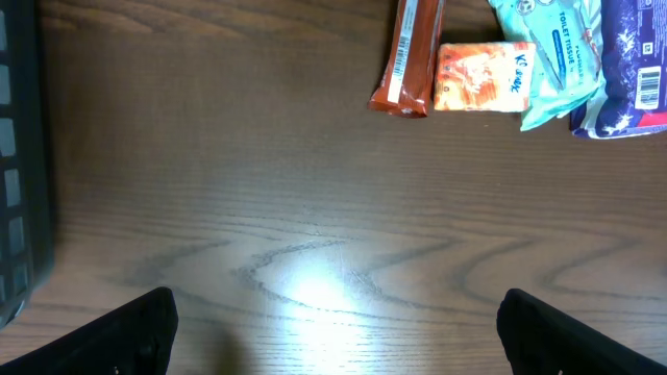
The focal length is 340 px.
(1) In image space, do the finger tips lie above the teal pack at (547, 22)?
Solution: no
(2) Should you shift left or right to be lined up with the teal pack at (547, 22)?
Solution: right
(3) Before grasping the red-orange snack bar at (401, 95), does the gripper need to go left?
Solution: no
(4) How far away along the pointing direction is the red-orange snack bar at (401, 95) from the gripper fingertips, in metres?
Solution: ~0.218 metres
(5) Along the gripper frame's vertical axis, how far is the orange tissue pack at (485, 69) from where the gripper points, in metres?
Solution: 0.038 metres up
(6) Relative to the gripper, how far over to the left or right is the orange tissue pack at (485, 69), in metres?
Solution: 0.122 metres right
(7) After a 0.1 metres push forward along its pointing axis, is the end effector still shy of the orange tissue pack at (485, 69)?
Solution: yes
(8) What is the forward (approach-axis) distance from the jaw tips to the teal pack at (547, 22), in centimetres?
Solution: ~22.3 centimetres
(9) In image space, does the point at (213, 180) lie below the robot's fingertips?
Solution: no
